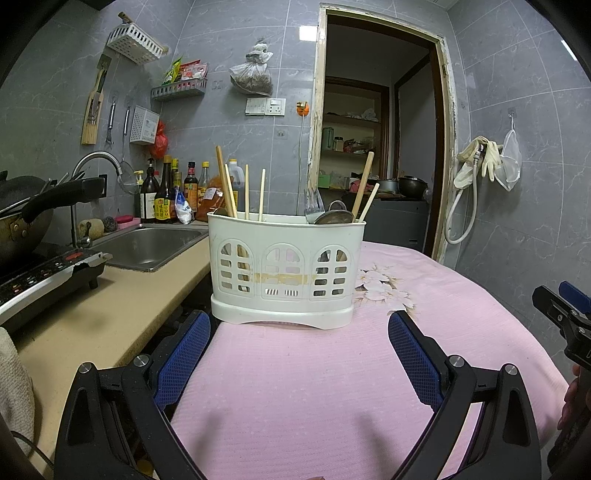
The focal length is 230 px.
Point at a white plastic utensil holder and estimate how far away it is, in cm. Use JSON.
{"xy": [286, 267], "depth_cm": 24.1}
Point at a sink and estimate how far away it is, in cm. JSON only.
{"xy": [148, 245], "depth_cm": 70.5}
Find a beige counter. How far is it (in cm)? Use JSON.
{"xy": [111, 310], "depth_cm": 22.0}
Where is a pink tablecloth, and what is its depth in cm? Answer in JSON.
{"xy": [296, 388], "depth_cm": 16.6}
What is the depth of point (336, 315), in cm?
26.3
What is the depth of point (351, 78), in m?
1.796
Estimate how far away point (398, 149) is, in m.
1.856
